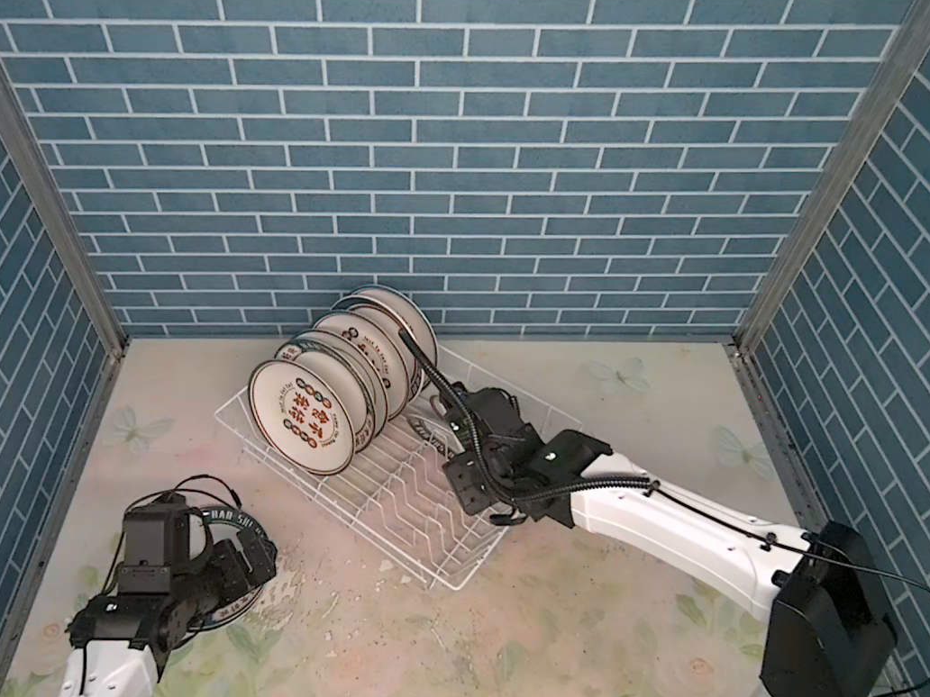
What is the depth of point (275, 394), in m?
1.010
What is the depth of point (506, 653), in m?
0.872
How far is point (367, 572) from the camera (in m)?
0.941
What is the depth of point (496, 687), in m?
0.845
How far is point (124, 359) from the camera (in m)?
1.216
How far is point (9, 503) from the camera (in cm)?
94.3
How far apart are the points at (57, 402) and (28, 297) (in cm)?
18.0
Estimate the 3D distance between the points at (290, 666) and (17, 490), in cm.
48.2
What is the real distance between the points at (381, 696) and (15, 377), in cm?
68.1
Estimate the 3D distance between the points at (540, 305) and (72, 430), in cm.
85.2
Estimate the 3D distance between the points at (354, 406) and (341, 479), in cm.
11.7
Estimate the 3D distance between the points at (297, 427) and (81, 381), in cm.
43.7
